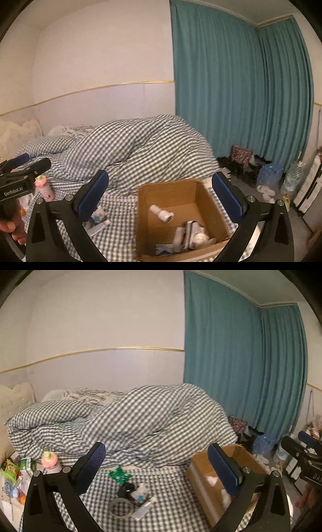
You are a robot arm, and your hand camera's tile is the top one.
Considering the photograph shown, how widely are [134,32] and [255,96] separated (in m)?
1.877

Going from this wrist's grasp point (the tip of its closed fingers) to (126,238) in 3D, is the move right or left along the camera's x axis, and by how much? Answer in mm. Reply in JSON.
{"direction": "left", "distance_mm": 127}

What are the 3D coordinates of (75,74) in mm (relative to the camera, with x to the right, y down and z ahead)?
(-1030, -732, 1103)

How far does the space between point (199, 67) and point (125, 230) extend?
1602 millimetres

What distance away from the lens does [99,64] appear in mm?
1114

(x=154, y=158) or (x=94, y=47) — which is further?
(x=94, y=47)

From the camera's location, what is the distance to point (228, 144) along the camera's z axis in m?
1.686

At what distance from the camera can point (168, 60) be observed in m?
1.182

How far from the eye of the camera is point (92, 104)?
1.244 meters

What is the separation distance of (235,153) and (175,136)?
4.952 ft

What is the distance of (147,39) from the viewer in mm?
1073

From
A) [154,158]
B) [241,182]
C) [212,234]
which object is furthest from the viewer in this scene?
[241,182]

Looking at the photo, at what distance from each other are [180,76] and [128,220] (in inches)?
54.70

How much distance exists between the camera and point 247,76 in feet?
4.387

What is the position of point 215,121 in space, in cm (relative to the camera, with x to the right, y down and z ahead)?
(72.2, -18.3, 153.1)

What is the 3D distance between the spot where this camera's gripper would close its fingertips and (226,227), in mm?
263

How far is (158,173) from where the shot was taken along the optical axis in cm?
52.1

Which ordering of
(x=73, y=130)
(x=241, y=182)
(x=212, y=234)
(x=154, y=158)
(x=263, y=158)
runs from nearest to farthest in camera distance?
(x=212, y=234) → (x=154, y=158) → (x=73, y=130) → (x=241, y=182) → (x=263, y=158)

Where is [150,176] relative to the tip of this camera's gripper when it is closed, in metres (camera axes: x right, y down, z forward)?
(-0.046, 0.142, 0.385)

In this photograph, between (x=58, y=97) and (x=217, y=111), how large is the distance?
2.096 meters

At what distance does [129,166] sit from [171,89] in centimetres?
101.9

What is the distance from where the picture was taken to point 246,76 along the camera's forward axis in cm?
133.5

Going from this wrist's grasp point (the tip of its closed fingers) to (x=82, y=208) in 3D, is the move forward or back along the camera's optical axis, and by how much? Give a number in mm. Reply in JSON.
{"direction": "back", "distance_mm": 70}

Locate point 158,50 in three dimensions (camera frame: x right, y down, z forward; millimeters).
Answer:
(-26, -927, 1131)

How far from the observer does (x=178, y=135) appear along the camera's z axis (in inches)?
24.34

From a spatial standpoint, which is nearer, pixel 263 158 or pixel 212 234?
pixel 212 234

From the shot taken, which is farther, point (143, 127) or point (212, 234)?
point (143, 127)
